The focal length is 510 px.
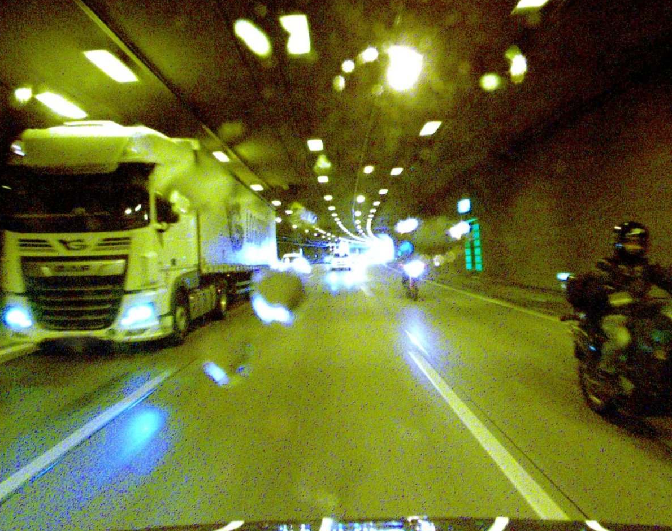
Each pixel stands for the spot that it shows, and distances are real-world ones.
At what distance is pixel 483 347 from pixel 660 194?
476cm

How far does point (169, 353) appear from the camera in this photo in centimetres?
916

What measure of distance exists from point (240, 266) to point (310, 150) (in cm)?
412

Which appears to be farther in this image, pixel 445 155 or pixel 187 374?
pixel 445 155

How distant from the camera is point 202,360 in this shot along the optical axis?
27.7 ft

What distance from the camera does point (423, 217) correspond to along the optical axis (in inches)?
1560

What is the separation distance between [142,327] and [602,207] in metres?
10.5

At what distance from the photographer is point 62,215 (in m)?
9.17

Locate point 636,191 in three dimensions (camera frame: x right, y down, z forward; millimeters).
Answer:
(6203, -1524, 10749)

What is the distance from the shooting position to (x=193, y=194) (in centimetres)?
1023

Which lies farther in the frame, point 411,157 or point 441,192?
point 441,192

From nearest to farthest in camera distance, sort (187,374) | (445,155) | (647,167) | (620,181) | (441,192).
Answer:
(187,374) → (647,167) → (620,181) → (445,155) → (441,192)

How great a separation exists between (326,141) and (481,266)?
1079 cm

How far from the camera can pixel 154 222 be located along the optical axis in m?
8.19

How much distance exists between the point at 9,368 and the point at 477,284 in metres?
17.5

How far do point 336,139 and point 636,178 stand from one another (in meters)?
8.01

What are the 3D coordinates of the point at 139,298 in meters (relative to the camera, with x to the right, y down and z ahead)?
(-3.08, 0.51, 7.97)

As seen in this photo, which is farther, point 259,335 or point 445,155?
point 445,155

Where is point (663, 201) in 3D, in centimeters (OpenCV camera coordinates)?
(624, -121, 992)

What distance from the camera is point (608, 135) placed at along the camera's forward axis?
11659 millimetres

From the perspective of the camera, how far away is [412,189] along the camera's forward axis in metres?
30.1

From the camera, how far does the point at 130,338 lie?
7.96 m

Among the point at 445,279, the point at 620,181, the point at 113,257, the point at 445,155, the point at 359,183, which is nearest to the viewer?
the point at 113,257
